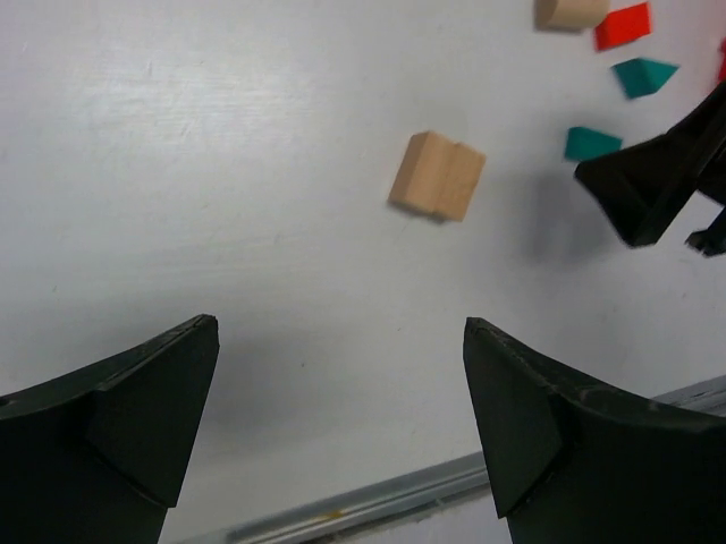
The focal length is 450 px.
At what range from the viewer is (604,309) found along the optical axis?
1.370 ft

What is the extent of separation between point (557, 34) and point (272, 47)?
9.06 inches

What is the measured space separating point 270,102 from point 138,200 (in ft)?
0.33

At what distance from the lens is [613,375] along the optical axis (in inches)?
17.20

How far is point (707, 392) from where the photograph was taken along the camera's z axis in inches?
19.83

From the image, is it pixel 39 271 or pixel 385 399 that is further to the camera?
pixel 385 399

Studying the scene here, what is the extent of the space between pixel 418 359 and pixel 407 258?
81 millimetres

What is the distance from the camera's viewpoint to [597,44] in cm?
36.3

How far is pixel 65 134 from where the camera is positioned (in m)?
0.24

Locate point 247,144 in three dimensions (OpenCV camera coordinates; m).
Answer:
(-0.067, -0.083, 0.279)

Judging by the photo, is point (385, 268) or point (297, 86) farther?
point (385, 268)

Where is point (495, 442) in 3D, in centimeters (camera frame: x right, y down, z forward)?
(3.7, 4.3, 11.6)

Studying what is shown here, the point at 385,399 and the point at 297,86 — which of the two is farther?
the point at 385,399

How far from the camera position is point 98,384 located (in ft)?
0.28

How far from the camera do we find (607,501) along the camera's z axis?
0.07 m

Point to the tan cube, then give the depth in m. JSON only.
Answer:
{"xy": [437, 177], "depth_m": 0.303}

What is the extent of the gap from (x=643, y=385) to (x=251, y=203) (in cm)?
43.5

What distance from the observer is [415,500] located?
1.241ft
